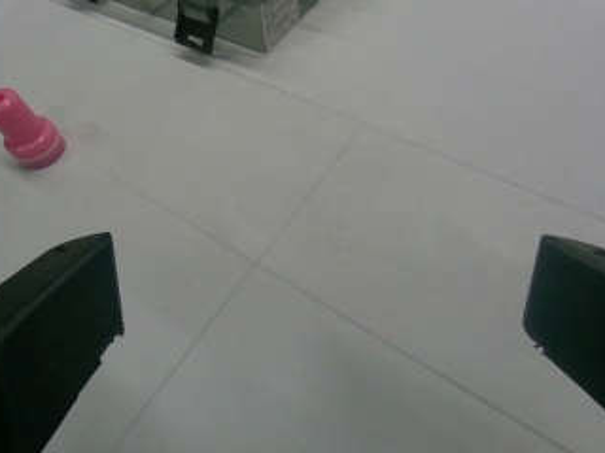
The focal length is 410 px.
> How far does the camera sit from the pink peg seen at (19,127)?
[a] 355 mm
[b] 104 mm
[c] 192 mm
c
> what is distance of the spot at pixel (65,140) to the camera
[a] 220 mm
[b] 54 mm
[c] 87 mm
[d] 138 mm
a
> How far does the spot at pixel (131,212) lie from the point of view of this shot?
[a] 89 mm
[b] 193 mm
[c] 61 mm
[d] 131 mm
b
> How far away does the spot at pixel (490,248) sit from the point where this was shot?
[a] 97 mm
[b] 54 mm
[c] 172 mm
c
> Distance between the spot at pixel (104,391) and the pink peg seen at (19,127) please
[a] 239 mm
[b] 134 mm
b
> is the camera less than 270 mm away from the spot at pixel (167,140)
[a] Yes
[b] No
a
> What's the depth to the spot at pixel (104,391)?
[a] 317 mm
[b] 152 mm
b
